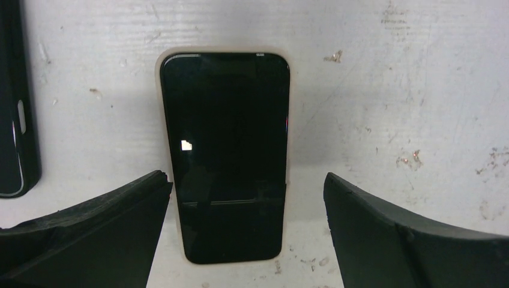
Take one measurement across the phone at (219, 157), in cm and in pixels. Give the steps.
Actual span ~ 6.9 cm
Opposite edges: (171, 158), (286, 157)
Apparent span = sqrt((286 - 171)**2 + (158 - 157)**2) = 115 px
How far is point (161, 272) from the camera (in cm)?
20.5
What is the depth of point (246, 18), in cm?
14.0
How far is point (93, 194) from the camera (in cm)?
17.4
